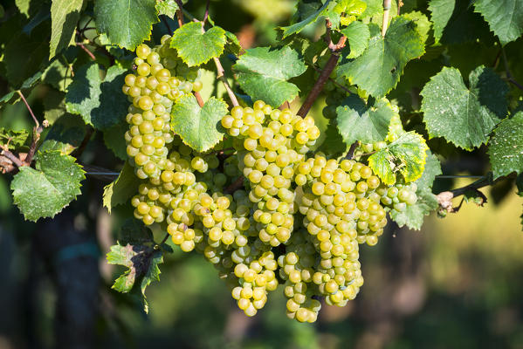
In this image, the depth of the brown branch at [324, 71] is roughly 0.791 metres.
Comparing pixel [149, 77] with pixel [75, 147], the nearer to the camera is pixel [149, 77].
The cluster of small grapes at [271, 161] has a depth from the camera of 0.772 metres.
From the brown branch at [324, 71] to the cluster of small grapes at [271, 161] it is 0.109 metres.
